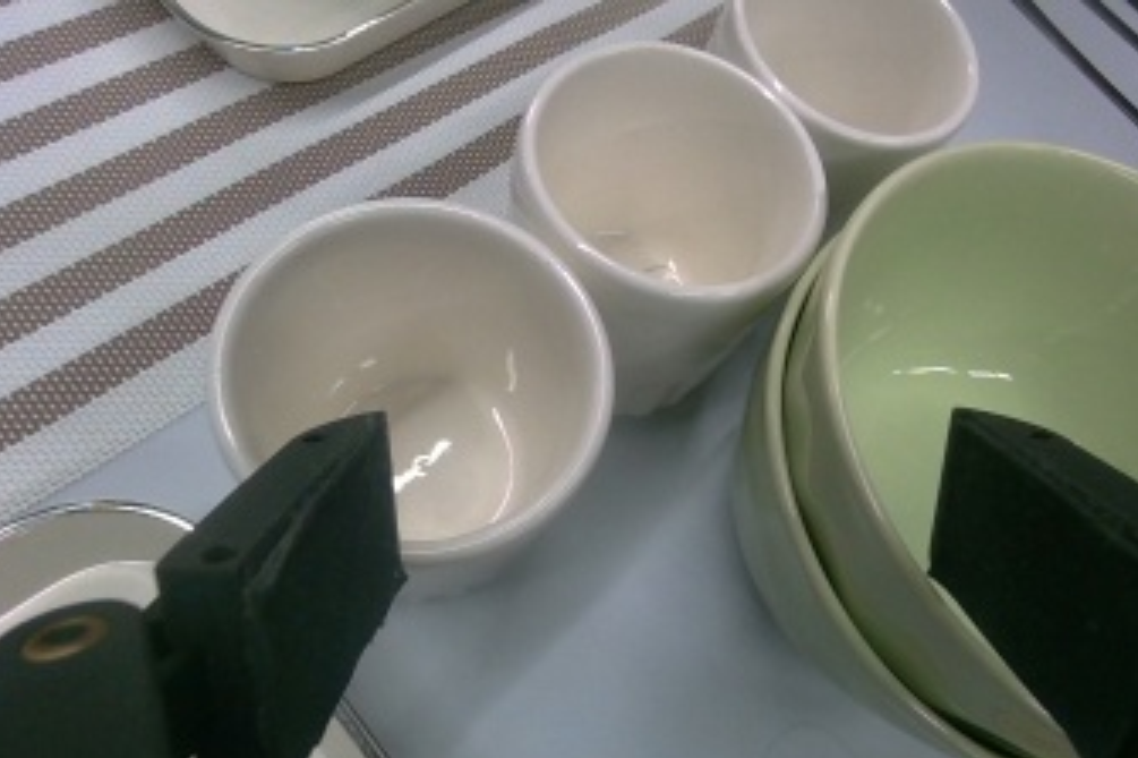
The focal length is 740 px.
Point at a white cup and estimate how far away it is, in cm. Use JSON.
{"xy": [667, 195], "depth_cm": 19.0}
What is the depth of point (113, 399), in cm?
17.1
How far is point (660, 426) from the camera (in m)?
0.198
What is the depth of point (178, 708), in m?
0.063
